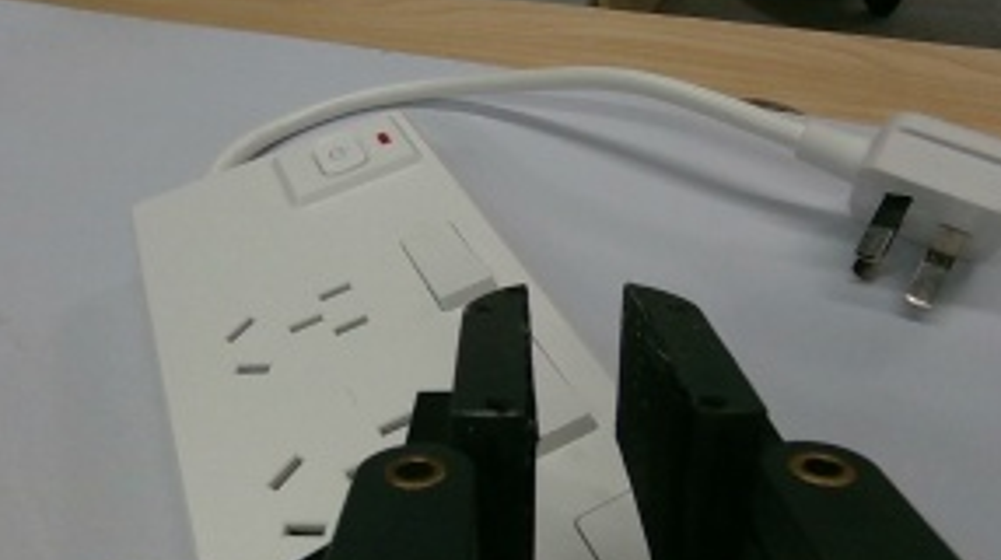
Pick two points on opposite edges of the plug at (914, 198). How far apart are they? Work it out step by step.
Actual size ≈ 5.0 cm
Edges: (812, 143), (1000, 244)
Size in the image = sqrt((1000 - 812)^2 + (244 - 143)^2) = 213 px
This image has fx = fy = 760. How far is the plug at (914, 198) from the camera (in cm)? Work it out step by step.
Distance from the camera = focal length * actual size / size in the image = 760 * 5.0 / 213 = 17.8 cm
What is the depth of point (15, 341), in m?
0.22
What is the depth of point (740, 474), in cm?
7.7
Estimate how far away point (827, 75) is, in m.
0.30
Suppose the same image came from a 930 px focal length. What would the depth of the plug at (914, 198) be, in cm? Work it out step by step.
Distance from the camera = focal length * actual size / size in the image = 930 * 5.0 / 213 = 21.8 cm
